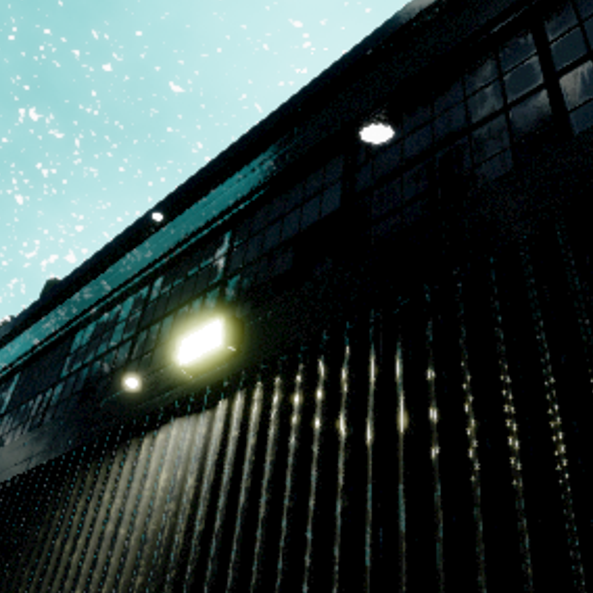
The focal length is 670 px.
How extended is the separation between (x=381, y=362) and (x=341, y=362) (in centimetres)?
27

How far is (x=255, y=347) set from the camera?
168 inches

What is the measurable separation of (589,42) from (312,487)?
9.38 feet

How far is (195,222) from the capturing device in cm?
624

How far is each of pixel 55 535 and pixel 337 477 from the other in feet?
8.72

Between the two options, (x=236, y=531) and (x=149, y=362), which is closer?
(x=236, y=531)

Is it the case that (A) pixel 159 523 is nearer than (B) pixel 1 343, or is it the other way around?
(A) pixel 159 523

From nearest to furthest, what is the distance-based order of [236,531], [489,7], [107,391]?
1. [236,531]
2. [489,7]
3. [107,391]

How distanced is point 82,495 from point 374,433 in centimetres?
264

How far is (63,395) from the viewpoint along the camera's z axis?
653cm

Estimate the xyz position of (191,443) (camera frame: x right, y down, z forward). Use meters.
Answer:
(-0.69, 0.94, 4.14)

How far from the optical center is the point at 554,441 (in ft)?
8.38

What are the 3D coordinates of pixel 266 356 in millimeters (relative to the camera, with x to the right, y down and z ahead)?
(-213, 381, 4135)

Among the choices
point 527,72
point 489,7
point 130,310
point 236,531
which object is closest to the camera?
point 236,531

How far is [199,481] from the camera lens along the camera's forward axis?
12.6ft

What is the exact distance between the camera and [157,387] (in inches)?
192

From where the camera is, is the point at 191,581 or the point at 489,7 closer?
the point at 191,581

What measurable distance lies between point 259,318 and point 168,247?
2268 mm

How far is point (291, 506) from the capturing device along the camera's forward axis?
10.6 feet

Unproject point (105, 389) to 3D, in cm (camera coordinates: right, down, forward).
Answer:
(-177, 87, 589)

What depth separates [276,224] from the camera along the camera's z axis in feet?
17.7

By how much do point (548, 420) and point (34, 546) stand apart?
12.9 ft

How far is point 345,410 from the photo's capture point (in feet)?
11.1
